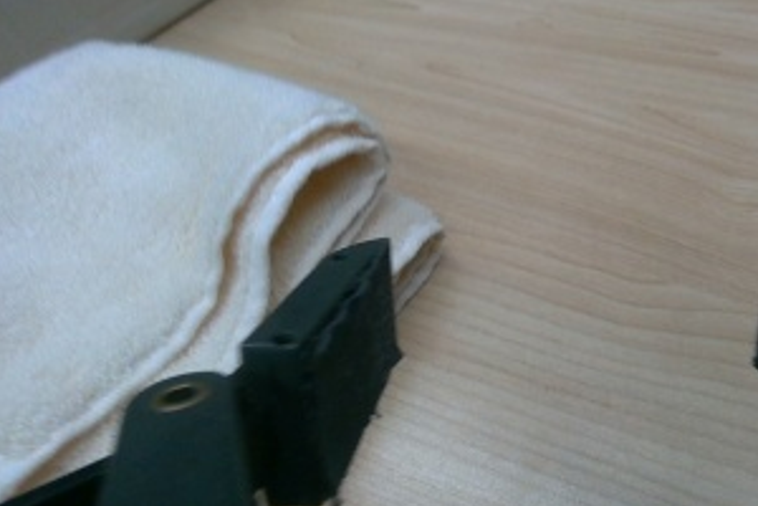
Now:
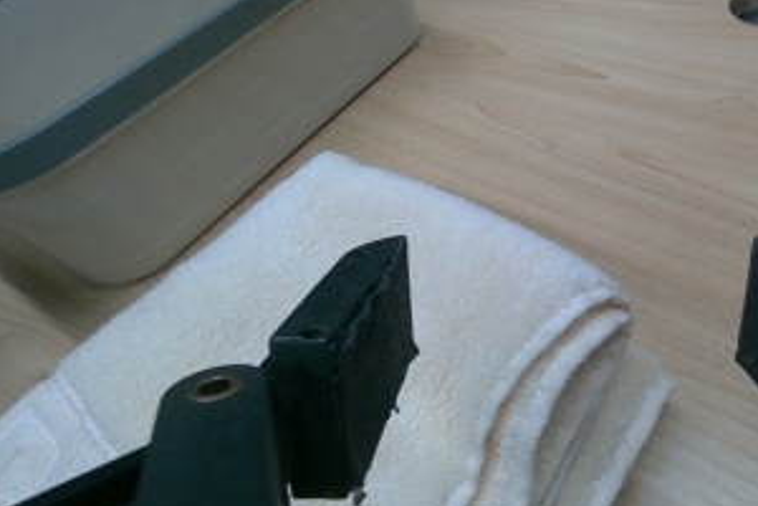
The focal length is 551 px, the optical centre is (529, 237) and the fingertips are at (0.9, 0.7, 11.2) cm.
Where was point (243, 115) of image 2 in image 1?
[6, 24]
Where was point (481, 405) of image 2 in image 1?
[218, 218]
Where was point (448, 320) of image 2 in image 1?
[198, 159]
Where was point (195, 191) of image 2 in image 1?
out of view
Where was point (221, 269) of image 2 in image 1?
out of view
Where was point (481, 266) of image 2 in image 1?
[233, 107]
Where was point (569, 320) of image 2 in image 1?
[307, 133]
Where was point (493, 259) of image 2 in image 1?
[245, 99]
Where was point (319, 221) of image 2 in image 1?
[69, 88]
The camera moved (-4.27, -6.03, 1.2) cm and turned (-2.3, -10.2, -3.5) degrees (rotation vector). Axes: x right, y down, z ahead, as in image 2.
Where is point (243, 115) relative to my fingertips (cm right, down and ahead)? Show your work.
Same point in image 1: (6, 24)
Lens distortion: small
Corrected for the turn = (6, 24) rotated by (2.3, 10.2, 3.5) degrees = (173, 3)
Parallax in y = 3 - 115 = -112 px
Pixels from centre = 3 - 237 = -234 px
Depth = (focal length · move down - pixels from centre · move ahead) / parallax = (551 · (-6.03) - (-234) · 1.2) / (-112) = (-3322.53 - (-280.8)) / (-112) = -3041.73 / (-112) = 27.2 cm
Right of the camera = (x - centre x) · depth / focal length = (243 - 529) · 27.2 / 551 = -14.1 cm
Down from the camera = (y - centre y) · depth / focal length = (115 - 237) · 27.2 / 551 = -6.0 cm
Offset = (right, down, depth) - fingertips = (-14.1, -6.0, 27.2) - (0.9, 0.7, 11.2) = (-15.0, -6.7, 16.0) cm
Would closing now pinch that exact spot? no
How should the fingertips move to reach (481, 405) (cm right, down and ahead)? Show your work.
Same point in image 1: (218, 218)
Lens distortion: small
Corrected for the turn = (218, 218) rotated by (2.3, 10.2, 3.5) degrees = (338, 183)
Parallax in y = 183 - 405 = -222 px
Pixels from centre = 183 - 237 = -54 px
Depth = (focal length · move down - pixels from centre · move ahead) / parallax = (551 · (-6.03) - (-54) · 1.2) / (-222) = (-3322.53 - (-64.8)) / (-222) = -3257.73 / (-222) = 14.7 cm
Right of the camera = (x - centre x) · depth / focal length = (481 - 529) · 14.7 / 551 = -1.3 cm
Down from the camera = (y - centre y) · depth / focal length = (405 - 237) · 14.7 / 551 = 4.5 cm
Offset = (right, down, depth) - fingertips = (-1.3, 4.5, 14.7) - (0.9, 0.7, 11.2) = (-2.2, 3.8, 3.5) cm
Would closing now pinch that exact spot? no
